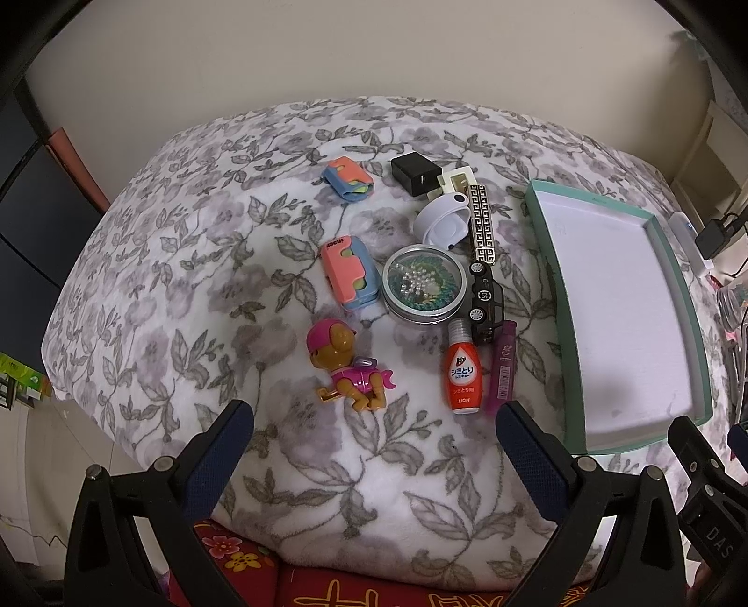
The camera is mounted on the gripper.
The round tin @ (424,281) — how wide is it in reality (centimetres)? Answer in a sentence.
Answer:
The estimated width of the round tin @ (424,281) is 6.7 centimeters.
Which has the larger depth value, the round tin @ (424,281) or the floral bedspread @ (196,292)? Answer in a sentence.
Answer:
Comparing how far the round tin @ (424,281) and the floral bedspread @ (196,292) are from the camera, the farther is the floral bedspread.
